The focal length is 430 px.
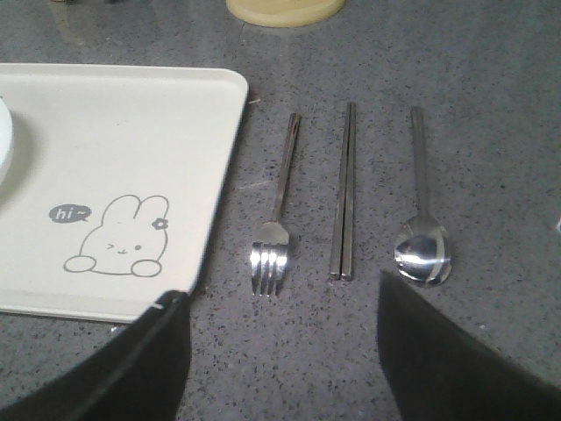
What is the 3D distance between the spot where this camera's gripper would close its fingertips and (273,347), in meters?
0.145

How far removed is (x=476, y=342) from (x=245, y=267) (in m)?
0.213

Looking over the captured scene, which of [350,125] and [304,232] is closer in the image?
[304,232]

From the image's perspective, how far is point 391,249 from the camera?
292 mm

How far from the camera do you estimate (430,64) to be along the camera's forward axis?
1.429ft

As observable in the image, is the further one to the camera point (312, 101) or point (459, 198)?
point (312, 101)

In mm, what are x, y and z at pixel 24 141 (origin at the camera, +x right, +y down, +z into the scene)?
(-224, -52, 384)

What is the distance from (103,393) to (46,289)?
0.818 feet

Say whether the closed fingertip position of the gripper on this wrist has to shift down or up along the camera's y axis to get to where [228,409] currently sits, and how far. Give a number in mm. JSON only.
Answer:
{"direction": "down", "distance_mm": 79}

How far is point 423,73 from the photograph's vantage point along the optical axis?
42.7 cm

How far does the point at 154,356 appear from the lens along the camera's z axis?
0.087 meters

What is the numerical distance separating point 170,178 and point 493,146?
26.2 centimetres

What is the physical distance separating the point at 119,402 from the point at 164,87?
1.299 ft

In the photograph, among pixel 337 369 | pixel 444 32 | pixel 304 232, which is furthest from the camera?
pixel 444 32

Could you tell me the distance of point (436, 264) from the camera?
10.96 inches

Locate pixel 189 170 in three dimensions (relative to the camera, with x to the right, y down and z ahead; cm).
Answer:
(-7.1, -2.4, 34.9)

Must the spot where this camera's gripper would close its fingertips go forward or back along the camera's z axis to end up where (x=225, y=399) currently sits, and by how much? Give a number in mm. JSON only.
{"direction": "forward", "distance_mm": 118}

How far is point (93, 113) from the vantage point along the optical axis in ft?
1.330

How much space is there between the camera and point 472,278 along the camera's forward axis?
27.5 centimetres

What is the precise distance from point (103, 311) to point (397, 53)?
37.0cm

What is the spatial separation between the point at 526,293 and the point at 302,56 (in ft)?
1.019

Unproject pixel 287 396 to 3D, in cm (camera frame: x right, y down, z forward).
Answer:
(0.5, 10.5, 23.4)

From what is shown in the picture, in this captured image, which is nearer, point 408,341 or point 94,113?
point 408,341

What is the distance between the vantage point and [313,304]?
268 mm

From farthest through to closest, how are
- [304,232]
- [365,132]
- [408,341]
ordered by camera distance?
[365,132]
[304,232]
[408,341]

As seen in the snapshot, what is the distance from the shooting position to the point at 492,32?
1.542 ft

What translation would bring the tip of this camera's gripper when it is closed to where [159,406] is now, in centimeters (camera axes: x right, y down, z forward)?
(-2.8, 1.1, -2.6)
